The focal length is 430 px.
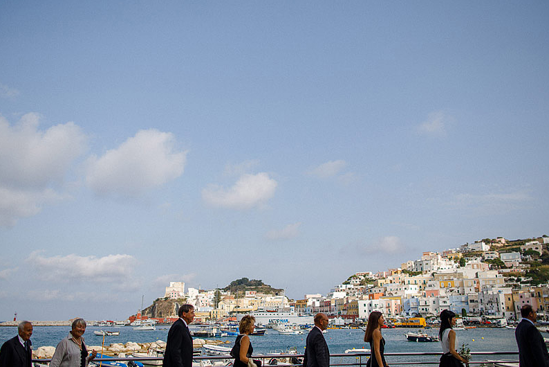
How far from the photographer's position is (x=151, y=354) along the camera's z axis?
3354cm

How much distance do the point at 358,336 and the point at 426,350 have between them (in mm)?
30655

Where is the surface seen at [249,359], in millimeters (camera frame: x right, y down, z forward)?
(-279, 1953, 4813)

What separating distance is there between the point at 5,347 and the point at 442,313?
500 centimetres

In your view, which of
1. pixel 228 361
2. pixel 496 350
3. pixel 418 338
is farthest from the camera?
pixel 418 338

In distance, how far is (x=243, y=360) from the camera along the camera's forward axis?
4814mm

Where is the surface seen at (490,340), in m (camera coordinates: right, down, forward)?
(29.55, 21.43, 59.16)

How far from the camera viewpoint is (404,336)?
7325 cm

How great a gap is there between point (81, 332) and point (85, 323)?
0.65ft

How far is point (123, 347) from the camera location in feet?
145

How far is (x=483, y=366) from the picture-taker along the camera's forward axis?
16.3m

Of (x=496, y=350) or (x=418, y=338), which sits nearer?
(x=496, y=350)

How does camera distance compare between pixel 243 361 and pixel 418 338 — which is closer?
pixel 243 361

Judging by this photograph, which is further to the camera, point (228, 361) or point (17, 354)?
point (228, 361)

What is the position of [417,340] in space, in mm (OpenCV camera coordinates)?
(19447, 21234, 58654)

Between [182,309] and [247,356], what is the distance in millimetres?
892

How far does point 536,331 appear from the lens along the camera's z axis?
15.4 ft

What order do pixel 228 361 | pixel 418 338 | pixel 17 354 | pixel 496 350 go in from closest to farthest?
pixel 17 354
pixel 228 361
pixel 496 350
pixel 418 338

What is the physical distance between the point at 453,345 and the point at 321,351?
1.61m

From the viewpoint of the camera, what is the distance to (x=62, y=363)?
15.7 ft

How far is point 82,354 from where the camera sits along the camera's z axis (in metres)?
4.98

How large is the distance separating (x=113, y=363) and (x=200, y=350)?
23.7 m
